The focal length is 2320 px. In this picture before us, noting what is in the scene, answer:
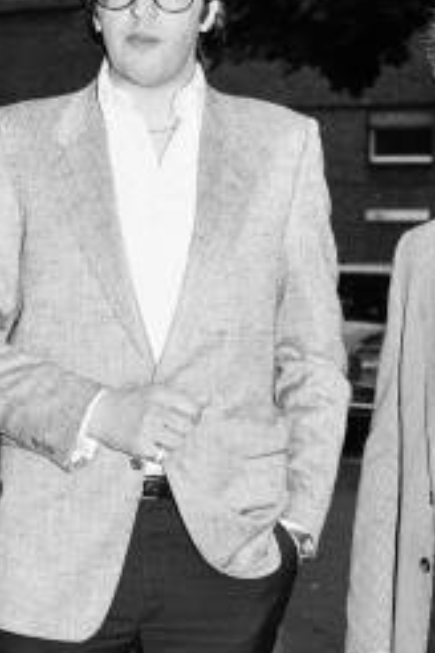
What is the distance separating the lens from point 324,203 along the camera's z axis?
387 centimetres

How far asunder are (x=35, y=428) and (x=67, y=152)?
47 centimetres

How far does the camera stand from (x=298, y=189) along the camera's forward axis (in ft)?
12.6

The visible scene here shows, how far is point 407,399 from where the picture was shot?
3.75 meters

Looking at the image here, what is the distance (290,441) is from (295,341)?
6.5 inches

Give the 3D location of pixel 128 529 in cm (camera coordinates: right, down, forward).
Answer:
(-14, 32, 368)

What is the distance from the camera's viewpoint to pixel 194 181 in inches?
150

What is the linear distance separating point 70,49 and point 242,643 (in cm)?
3645

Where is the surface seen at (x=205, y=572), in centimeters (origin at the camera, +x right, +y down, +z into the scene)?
(-2, 39, 370)

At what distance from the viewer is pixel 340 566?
1125 centimetres

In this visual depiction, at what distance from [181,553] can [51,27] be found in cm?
3753

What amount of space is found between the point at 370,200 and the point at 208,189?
104ft

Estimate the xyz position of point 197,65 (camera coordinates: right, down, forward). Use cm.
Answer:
(-3, -43, 388)

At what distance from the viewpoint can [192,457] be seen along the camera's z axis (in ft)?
12.1

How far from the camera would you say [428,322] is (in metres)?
3.71

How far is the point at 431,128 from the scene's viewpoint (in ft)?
114

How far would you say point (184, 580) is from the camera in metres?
3.70
